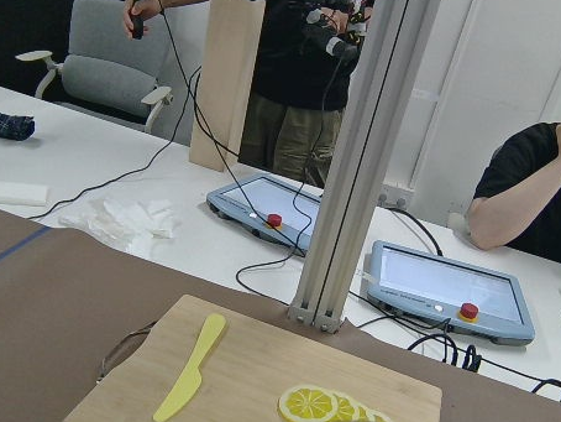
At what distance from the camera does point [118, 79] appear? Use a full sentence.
Looking through the camera, point [118, 79] is about 2.454 m away.
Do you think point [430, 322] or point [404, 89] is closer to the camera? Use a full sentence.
Comparing point [430, 322] with point [404, 89], the nearer to the camera is point [404, 89].
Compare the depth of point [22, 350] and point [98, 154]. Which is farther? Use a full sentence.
Between point [22, 350] and point [98, 154], the one lying at greater depth is point [98, 154].
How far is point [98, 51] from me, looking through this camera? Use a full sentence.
The depth of point [98, 51] is 2.494 m.
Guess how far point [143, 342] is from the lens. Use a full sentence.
From where the picture was taken, point [143, 342] is about 0.614 m away.
